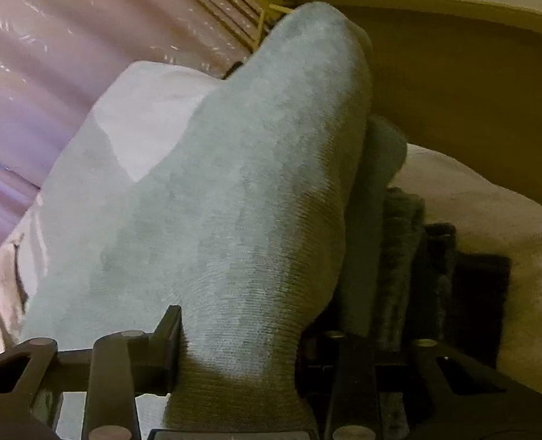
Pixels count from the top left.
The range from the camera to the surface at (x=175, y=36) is 164 centimeters.
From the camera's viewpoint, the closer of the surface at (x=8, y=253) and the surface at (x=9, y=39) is the surface at (x=8, y=253).
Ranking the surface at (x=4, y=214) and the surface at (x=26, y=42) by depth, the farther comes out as the surface at (x=4, y=214).
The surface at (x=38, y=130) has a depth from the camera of 153 centimeters.
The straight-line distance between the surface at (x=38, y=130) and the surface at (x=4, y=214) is 43 centimeters.
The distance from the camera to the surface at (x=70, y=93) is 154 centimeters.
